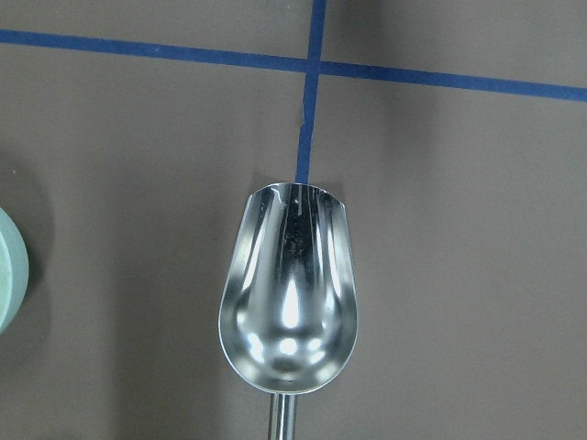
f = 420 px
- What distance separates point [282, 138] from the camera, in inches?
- 13 inches.
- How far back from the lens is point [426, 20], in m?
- 0.32 meters.
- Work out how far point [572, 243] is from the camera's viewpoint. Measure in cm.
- 33 centimeters.
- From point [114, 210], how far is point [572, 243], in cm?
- 36 centimeters.
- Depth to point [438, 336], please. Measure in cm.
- 34 centimeters.
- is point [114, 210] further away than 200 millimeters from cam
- Yes.
